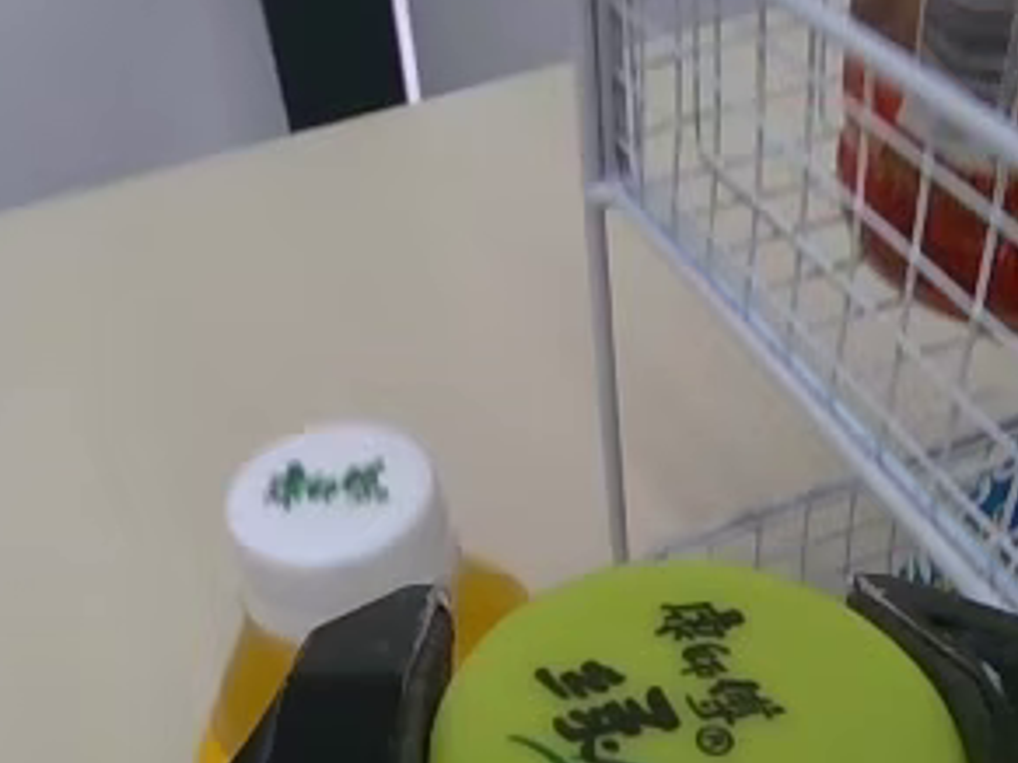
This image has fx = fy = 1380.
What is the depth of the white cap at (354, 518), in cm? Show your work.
Real size ~ 2.8 cm
Edge pixels: (236, 558), (439, 491)
Size in pixels = sqrt((439 - 236)**2 + (558 - 491)**2) = 214 px
Distance from the camera = focal length * real size / size in pixels = 1380 * 2.8 / 214 = 18.1 cm
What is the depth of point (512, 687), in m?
0.082
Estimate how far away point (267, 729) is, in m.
0.076
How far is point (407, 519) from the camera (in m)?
0.180
